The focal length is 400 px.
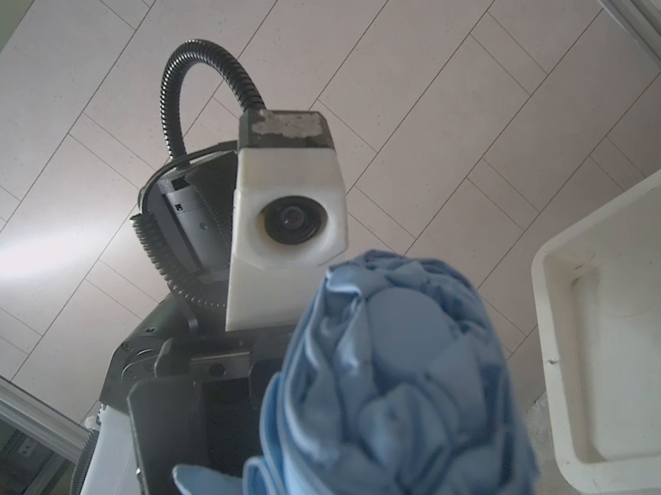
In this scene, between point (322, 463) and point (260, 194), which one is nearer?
point (322, 463)

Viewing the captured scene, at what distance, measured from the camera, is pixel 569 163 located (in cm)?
58.9

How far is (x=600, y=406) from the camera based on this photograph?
0.27 m

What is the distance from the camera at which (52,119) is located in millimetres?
642

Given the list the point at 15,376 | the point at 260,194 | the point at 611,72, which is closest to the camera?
the point at 260,194

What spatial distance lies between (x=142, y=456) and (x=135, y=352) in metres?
0.12

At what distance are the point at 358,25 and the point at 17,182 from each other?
22.10 inches

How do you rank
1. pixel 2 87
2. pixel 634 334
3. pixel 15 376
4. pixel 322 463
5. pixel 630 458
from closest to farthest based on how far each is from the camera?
pixel 322 463 < pixel 630 458 < pixel 634 334 < pixel 2 87 < pixel 15 376

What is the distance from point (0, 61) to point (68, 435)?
541 millimetres

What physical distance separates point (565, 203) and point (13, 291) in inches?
35.20

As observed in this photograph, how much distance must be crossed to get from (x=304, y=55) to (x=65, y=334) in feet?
1.88

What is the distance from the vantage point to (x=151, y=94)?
0.62 m

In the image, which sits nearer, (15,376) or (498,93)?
(498,93)

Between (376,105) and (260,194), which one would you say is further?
(376,105)

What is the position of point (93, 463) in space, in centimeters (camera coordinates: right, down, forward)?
(-16.4, 14.1, 31.4)

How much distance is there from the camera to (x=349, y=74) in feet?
1.94

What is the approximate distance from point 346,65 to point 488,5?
223mm

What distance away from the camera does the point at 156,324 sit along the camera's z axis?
0.906 ft

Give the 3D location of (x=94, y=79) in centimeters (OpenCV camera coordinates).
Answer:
(-34.3, -23.3, 62.5)

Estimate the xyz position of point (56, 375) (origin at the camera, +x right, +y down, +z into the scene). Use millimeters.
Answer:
(-450, 195, 740)

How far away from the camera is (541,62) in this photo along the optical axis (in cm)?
55.7

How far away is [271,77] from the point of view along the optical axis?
604 millimetres

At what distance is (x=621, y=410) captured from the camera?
25.3 centimetres
